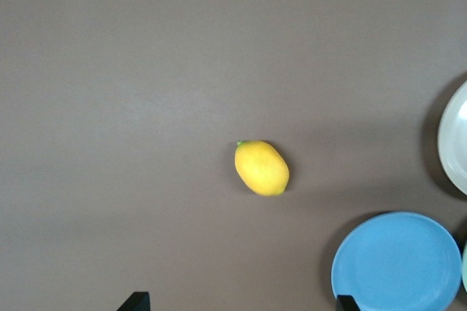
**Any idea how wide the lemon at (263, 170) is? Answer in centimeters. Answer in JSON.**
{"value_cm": 7.1}

